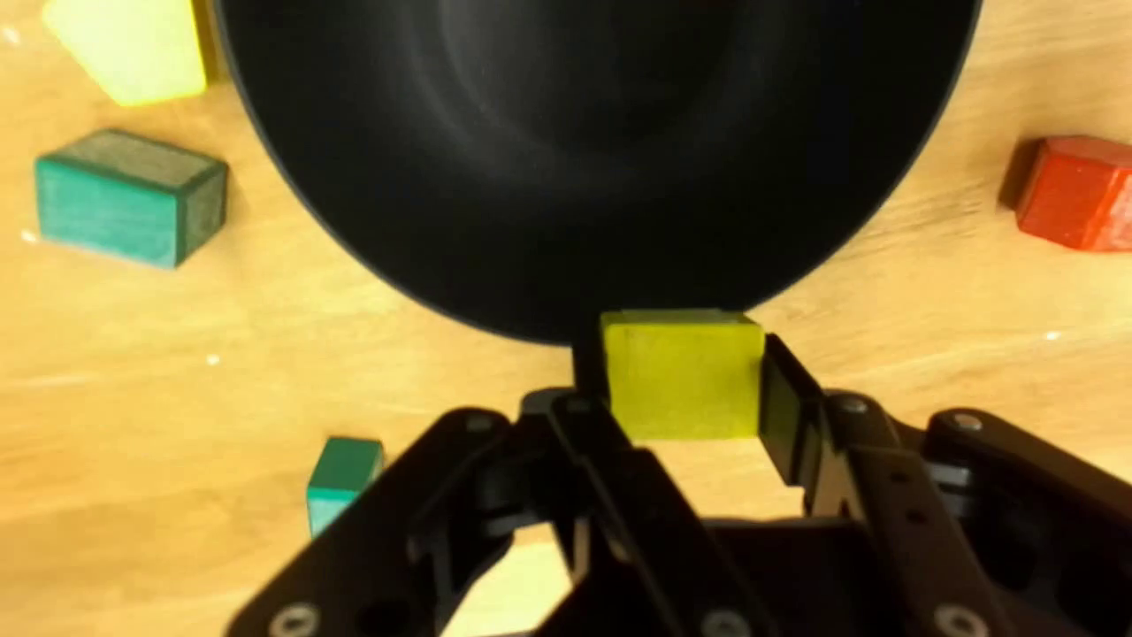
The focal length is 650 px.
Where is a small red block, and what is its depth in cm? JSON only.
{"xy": [1074, 209], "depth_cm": 20.9}
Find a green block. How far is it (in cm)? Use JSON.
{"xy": [131, 193], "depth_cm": 19.4}
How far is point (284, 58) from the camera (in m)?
0.161
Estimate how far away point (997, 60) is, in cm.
21.3
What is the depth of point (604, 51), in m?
0.204
